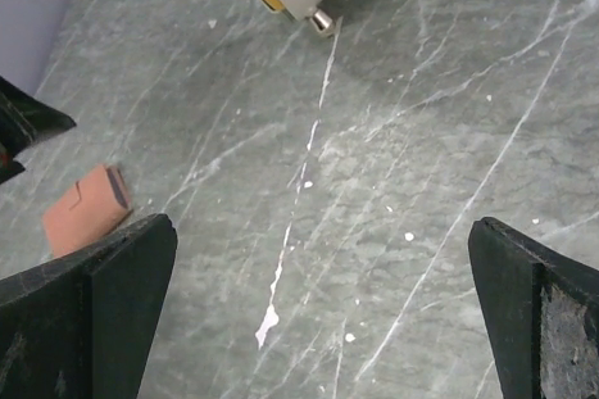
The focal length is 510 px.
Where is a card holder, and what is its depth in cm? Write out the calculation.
Pixel: (95, 205)
Edges: (48, 241), (124, 183)
Size in the image = sqrt((124 - 48)**2 + (241 - 183)**2) = 96 px
Actual size ~ 11.3 cm
Distance = focal length * actual size / size in the image = 510 * 11.3 / 96 = 60.0 cm
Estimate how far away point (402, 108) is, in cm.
44.8
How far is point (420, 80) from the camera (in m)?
0.448
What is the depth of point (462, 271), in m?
0.382
